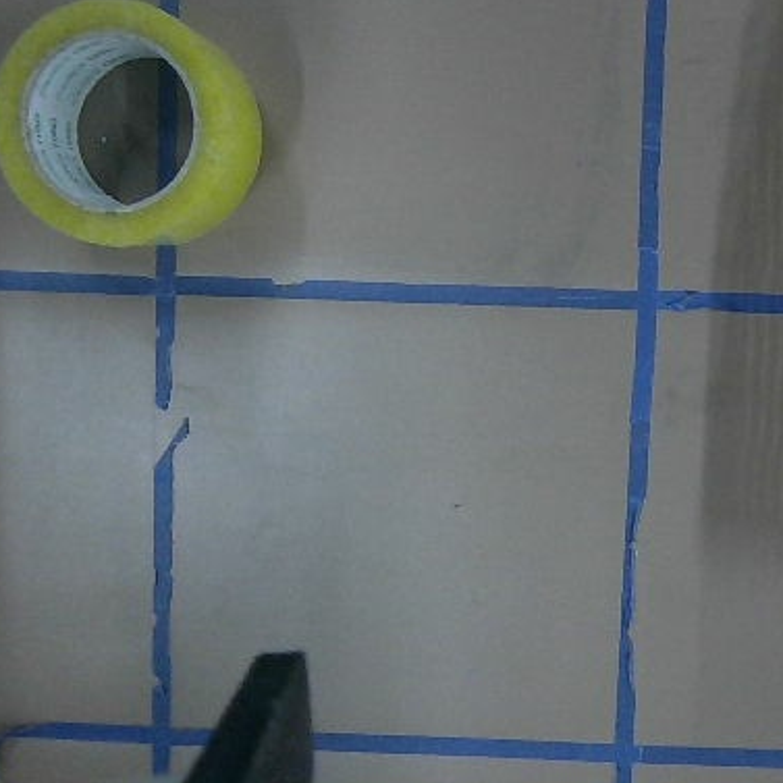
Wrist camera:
What's the lateral misalignment of the tape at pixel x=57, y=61 relative to the jaws? -> left: 0.229 m
How much should the hand move up or down, in its own frame, to line up with the tape? -> up: 0.148 m
How far is it, along the gripper's heading, from the fingertips to the tape? -> approx. 0.295 m
